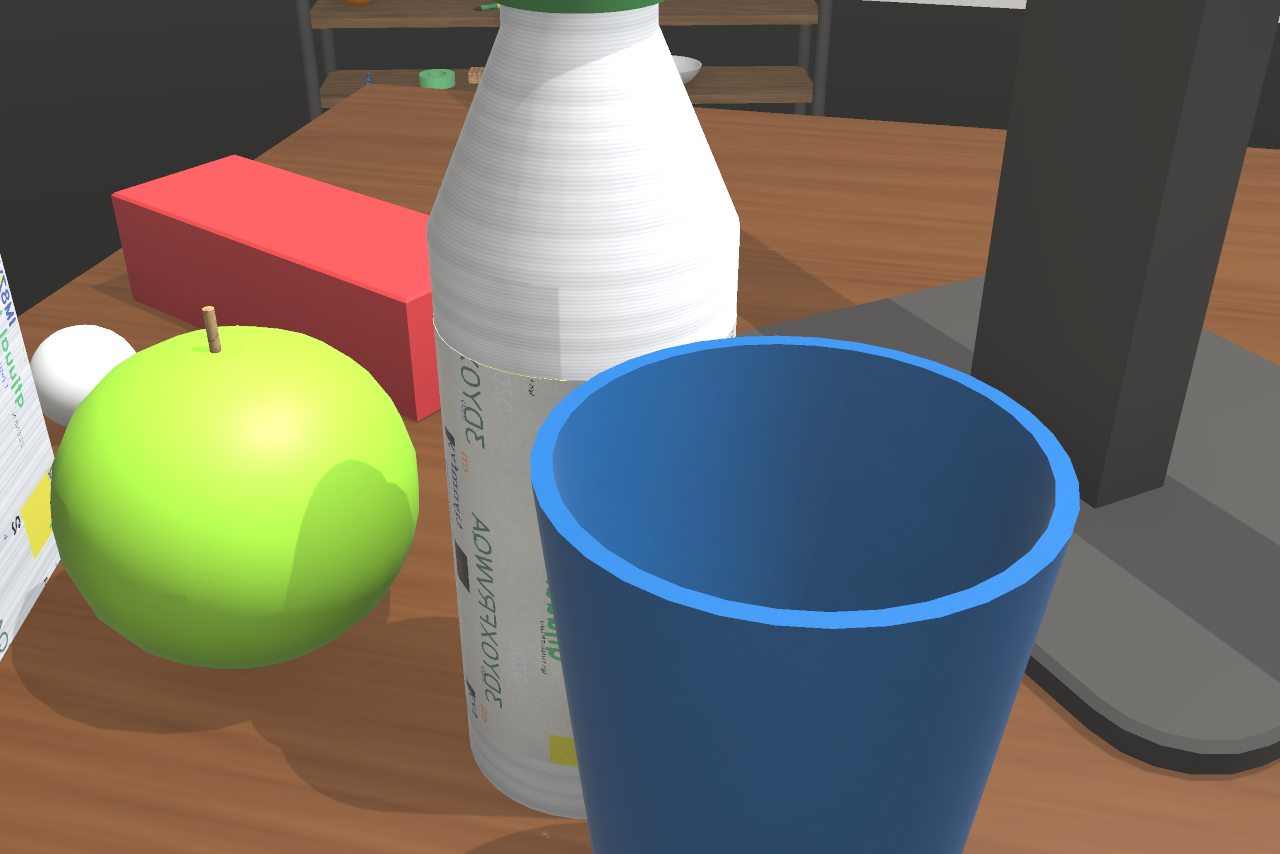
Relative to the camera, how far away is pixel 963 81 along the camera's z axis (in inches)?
147.64

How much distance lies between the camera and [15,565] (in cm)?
31.8

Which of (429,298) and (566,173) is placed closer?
(566,173)

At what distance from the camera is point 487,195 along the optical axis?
0.21 meters

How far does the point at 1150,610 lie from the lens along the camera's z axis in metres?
0.31

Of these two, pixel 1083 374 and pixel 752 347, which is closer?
pixel 752 347

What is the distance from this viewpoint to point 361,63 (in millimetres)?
3896

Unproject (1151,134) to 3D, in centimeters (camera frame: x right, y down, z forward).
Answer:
(12.0, -6.9, 30.4)

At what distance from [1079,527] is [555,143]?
202mm

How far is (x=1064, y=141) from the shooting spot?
1.080ft

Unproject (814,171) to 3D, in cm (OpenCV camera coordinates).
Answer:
(8.2, -12.0, 61.1)

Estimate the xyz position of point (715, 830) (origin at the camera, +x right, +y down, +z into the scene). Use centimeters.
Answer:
(1.0, 5.3, 17.1)

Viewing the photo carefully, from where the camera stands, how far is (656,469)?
0.21 meters

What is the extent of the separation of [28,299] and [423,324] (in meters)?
2.33

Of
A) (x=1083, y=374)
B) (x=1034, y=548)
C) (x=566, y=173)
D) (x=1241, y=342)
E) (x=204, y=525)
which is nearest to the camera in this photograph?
(x=1034, y=548)

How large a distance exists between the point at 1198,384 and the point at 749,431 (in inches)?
10.00

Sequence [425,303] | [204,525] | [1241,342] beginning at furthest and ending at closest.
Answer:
[1241,342], [425,303], [204,525]

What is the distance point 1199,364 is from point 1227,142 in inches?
5.21

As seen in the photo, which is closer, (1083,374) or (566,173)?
(566,173)

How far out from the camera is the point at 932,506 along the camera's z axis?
206mm

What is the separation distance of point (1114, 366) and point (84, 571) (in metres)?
0.25

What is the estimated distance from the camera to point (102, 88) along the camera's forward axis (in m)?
3.66

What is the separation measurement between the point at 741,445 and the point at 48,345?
0.26 meters
